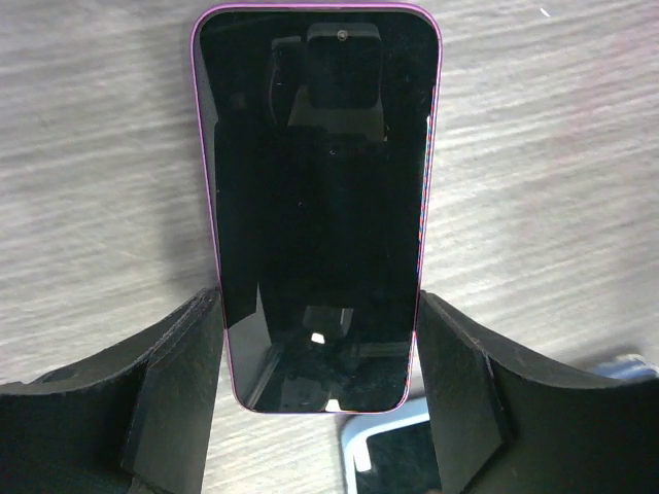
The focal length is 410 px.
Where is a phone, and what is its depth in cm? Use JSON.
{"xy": [316, 95], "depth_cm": 11.8}
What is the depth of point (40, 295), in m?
0.14
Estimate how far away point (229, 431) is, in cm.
18.2
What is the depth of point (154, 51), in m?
0.12
